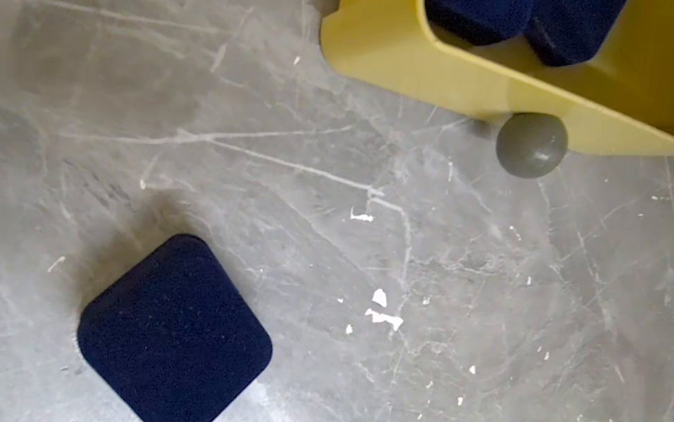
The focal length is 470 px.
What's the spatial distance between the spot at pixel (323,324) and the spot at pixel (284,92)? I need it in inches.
3.8 in
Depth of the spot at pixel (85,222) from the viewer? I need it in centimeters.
15.4 cm
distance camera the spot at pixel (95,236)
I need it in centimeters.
15.6 cm
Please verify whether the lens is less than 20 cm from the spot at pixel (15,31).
yes
